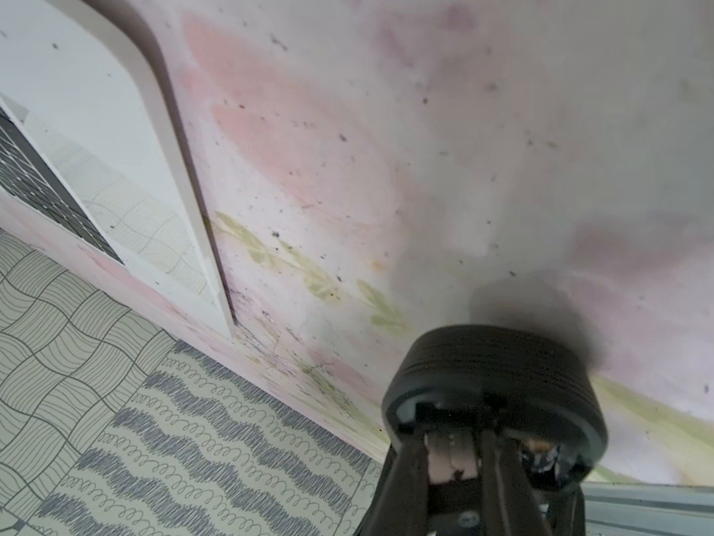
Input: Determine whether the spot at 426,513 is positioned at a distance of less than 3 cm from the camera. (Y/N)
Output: N
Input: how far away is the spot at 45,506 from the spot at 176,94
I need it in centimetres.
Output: About 74.9 cm
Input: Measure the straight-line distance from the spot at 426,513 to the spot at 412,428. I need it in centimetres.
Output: About 3.7 cm
